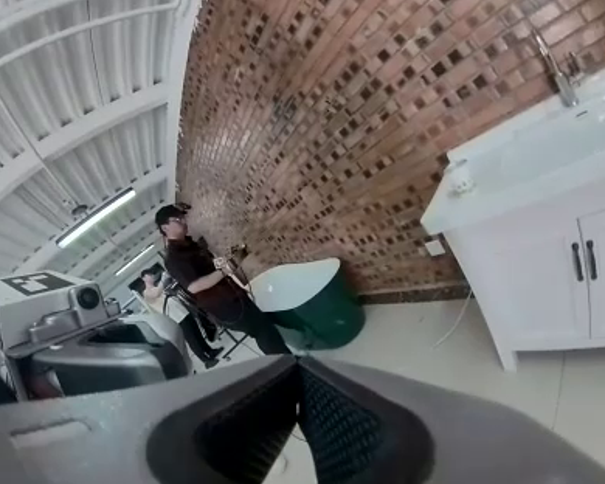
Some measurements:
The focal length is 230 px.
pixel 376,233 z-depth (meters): 1.41
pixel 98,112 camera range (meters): 1.57
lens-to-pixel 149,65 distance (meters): 1.63
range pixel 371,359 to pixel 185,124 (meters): 2.59
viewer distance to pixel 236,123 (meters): 1.58
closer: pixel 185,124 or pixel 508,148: pixel 508,148
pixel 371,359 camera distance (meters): 1.39
